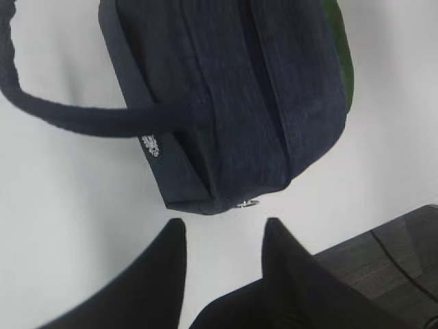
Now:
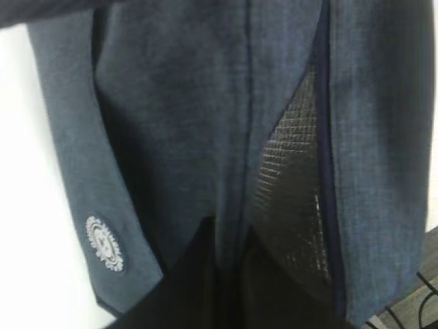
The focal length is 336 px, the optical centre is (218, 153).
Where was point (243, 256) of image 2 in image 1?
on the gripper
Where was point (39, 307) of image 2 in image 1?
[56, 225]
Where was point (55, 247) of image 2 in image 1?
[78, 175]
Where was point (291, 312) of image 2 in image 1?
on the gripper
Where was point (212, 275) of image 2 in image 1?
on the gripper
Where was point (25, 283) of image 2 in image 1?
[48, 201]
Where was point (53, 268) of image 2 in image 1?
[73, 192]
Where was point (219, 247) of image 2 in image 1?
on the gripper
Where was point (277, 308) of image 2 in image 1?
on the gripper
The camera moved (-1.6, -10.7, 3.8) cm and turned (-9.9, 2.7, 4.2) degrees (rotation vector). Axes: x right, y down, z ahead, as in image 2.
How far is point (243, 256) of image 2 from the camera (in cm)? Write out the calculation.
Same point in image 1: it moves with the camera, so can't triangulate
Estimated depth ≈ 9.0 cm
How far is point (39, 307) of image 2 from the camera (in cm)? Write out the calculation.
Same point in image 1: (56, 225)
Lens distortion: small
Without the rotation = (56, 225) rotated by (9.9, -2.7, -4.2) degrees = (44, 179)
Parallax in y = 179 - 307 = -128 px
Pixels from centre = 179 - 153 = 26 px
Depth = (focal length · move down - pixels from centre · move ahead) / parallax = (336 · (-10.7) - 26 · 3.8) / (-128) = (-3595.2 - 98.8) / (-128) = -3694 / (-128) = 28.9 cm
